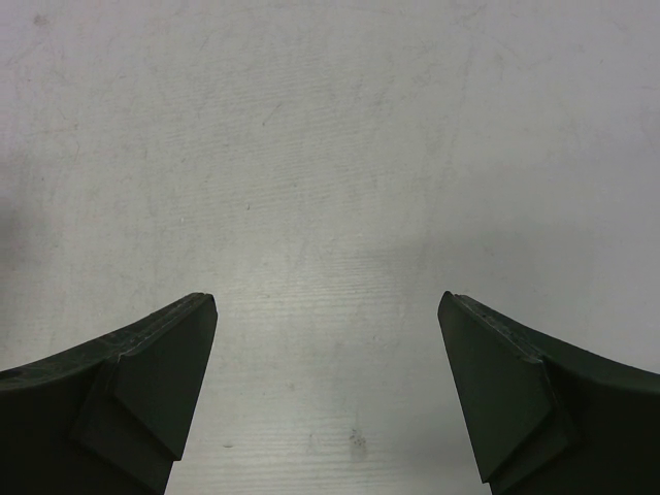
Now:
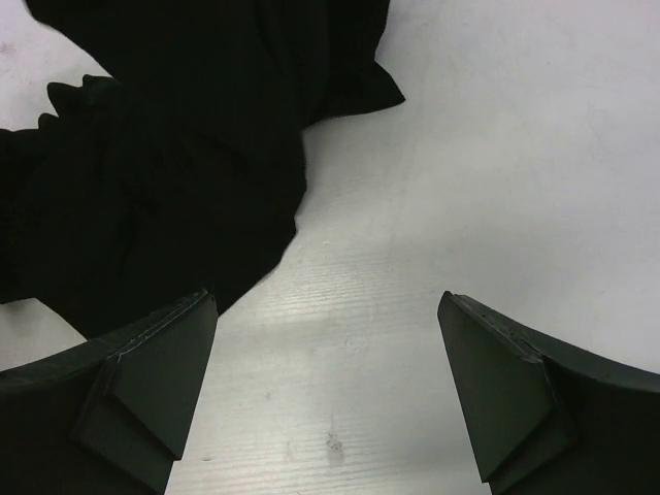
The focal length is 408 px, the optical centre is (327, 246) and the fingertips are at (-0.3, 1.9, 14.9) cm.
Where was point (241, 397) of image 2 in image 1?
[265, 386]
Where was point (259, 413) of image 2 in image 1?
[282, 403]
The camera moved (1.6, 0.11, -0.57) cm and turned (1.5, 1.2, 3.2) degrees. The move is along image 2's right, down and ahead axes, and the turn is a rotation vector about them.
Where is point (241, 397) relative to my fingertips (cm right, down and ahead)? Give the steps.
Same point in image 1: (265, 386)
Lens distortion: small
Without the rotation = (265, 386) rotated by (-1.5, -1.2, -3.2) degrees = (264, 402)
Parallax in x = 264 - 241 = 23 px
Pixels from centre = 264 - 327 = -63 px
Depth = (focal length · move right - pixels from centre · move ahead) / parallax = (408 · 1.6 - (-63) · (-0.57)) / 23 = (652.8 - 35.91) / 23 = 616.89 / 23 = 26.8 cm
Right of the camera = (x - centre x) · depth / focal length = (241 - 327) · 26.8 / 408 = -5.6 cm
Down from the camera = (y - centre y) · depth / focal length = (397 - 246) · 26.8 / 408 = 9.9 cm
Offset = (right, down, depth) - fingertips = (-5.6, 9.9, 26.8) - (-0.3, 1.9, 14.9) = (-5.3, 8.0, 11.9) cm
Would the fingertips close on that exact spot? no
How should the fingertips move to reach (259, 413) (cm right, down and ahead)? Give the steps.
Same point in image 1: (282, 403)
Lens distortion: small
Without the rotation = (282, 403) rotated by (-1.5, -1.2, -3.2) degrees = (282, 418)
Parallax in x = 282 - 259 = 23 px
Pixels from centre = 282 - 327 = -45 px
Depth = (focal length · move right - pixels from centre · move ahead) / parallax = (408 · 1.6 - (-45) · (-0.57)) / 23 = (652.8 - 25.65) / 23 = 627.15 / 23 = 27.3 cm
Right of the camera = (x - centre x) · depth / focal length = (259 - 327) · 27.3 / 408 = -4.5 cm
Down from the camera = (y - centre y) · depth / focal length = (413 - 246) · 27.3 / 408 = 11.2 cm
Offset = (right, down, depth) - fingertips = (-4.5, 11.2, 27.3) - (-0.3, 1.9, 14.9) = (-4.2, 9.3, 12.4) cm
Would the fingertips close on that exact spot? no
